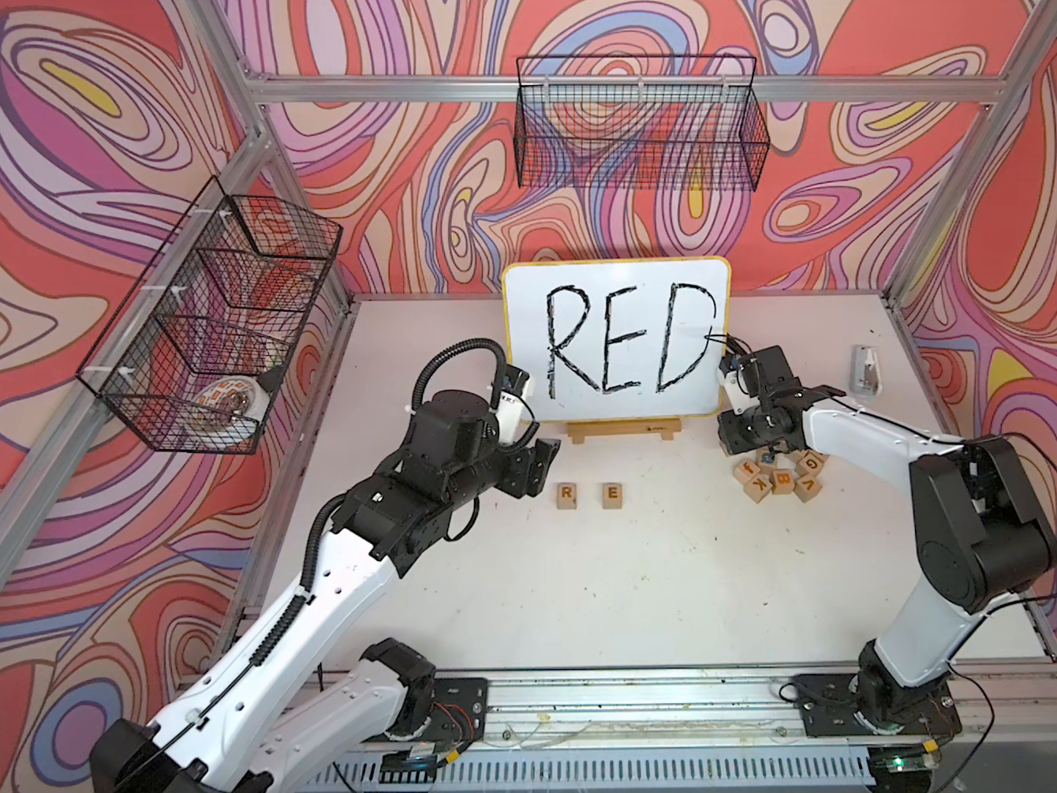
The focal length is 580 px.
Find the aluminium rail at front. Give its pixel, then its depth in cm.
(994, 708), 66.7 cm
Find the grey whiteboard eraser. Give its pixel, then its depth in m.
(866, 363), 1.086 m
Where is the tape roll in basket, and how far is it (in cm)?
(243, 394), 72.9 cm
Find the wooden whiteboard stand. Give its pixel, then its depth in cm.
(577, 431), 96.7 cm
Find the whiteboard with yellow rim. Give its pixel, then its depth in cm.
(595, 338), 91.4 cm
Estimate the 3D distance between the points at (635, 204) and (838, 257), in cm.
45.1
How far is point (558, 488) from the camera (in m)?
0.918
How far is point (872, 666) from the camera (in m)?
0.674
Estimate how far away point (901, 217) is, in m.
1.127
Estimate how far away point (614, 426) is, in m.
0.956
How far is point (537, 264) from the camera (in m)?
0.867
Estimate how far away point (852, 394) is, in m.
1.065
